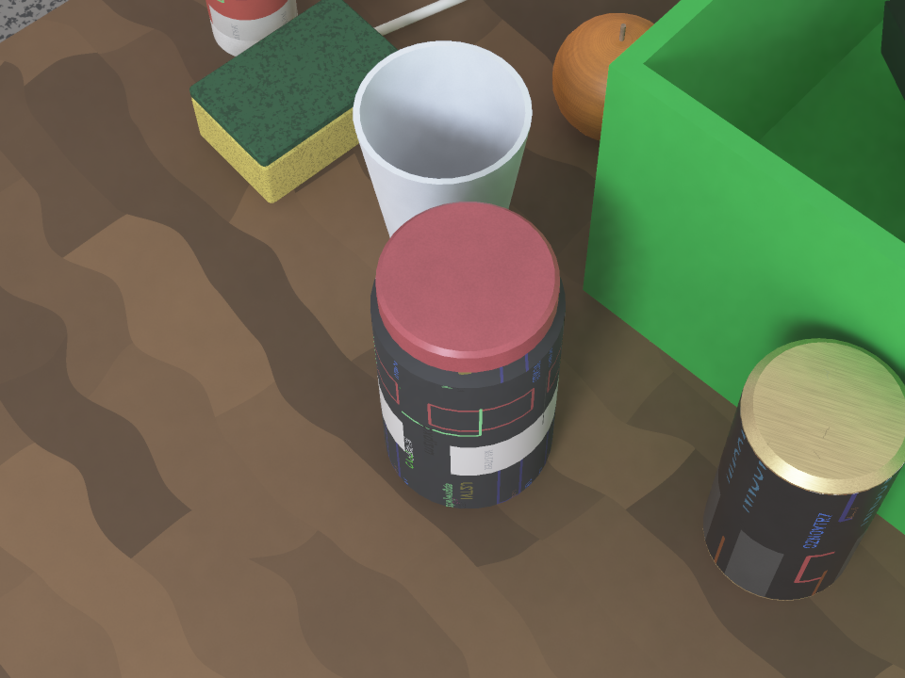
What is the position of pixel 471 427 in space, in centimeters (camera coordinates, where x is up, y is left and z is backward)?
(-3.5, -0.8, -63.6)

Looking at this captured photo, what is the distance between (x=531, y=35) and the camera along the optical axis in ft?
2.780

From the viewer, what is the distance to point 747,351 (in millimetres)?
696

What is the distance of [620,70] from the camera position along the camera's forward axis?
620 mm

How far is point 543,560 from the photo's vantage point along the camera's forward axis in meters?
0.702

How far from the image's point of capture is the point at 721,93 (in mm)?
717

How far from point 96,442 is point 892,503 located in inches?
14.10

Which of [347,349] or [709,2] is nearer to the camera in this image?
[709,2]

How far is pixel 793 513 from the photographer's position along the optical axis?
2.000 ft

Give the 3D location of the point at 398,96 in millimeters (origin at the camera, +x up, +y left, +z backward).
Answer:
(112, 25, -739)

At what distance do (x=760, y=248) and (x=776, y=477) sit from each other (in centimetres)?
9.6

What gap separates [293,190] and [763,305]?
258mm

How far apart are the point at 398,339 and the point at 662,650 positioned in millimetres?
189

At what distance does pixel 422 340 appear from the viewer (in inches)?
23.39

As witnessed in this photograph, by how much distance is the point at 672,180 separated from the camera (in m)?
0.645

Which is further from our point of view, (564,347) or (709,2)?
(564,347)

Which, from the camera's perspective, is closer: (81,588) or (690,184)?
(690,184)
